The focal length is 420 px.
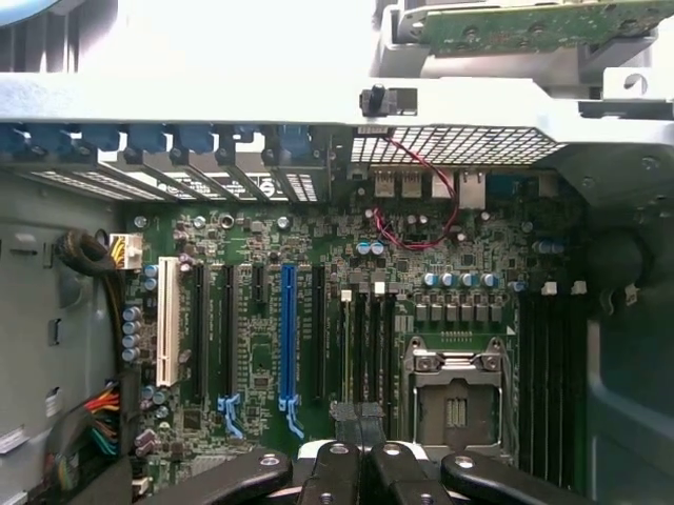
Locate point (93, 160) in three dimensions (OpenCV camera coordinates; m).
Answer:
(-0.108, -0.043, 0.183)

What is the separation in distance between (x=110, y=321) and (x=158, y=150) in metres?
0.163

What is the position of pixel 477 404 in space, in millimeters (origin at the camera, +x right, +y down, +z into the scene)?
(98, 102, 286)

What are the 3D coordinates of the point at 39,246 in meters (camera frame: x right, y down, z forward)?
(-0.157, -0.006, 0.218)

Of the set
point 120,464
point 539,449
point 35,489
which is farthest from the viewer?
point 539,449

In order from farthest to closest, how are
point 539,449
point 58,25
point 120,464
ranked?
point 58,25 > point 539,449 > point 120,464

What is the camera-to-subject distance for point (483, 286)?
0.290 metres

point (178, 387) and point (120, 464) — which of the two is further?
point (178, 387)

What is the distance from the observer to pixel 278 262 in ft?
0.955

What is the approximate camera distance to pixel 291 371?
0.282 metres

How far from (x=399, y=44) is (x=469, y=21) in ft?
0.155

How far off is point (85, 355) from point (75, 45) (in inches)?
9.00

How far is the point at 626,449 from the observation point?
251mm

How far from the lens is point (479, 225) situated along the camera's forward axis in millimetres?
292

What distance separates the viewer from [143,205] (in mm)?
292

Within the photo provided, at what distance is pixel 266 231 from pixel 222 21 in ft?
0.533

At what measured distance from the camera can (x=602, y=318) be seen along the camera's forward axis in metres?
0.277

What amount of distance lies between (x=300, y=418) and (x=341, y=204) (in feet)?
0.499

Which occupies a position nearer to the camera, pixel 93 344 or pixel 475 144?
pixel 475 144

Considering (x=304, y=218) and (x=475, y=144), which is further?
(x=304, y=218)

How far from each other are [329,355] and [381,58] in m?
0.209

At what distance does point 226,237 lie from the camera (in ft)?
0.957

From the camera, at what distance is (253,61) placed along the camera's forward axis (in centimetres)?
30.4
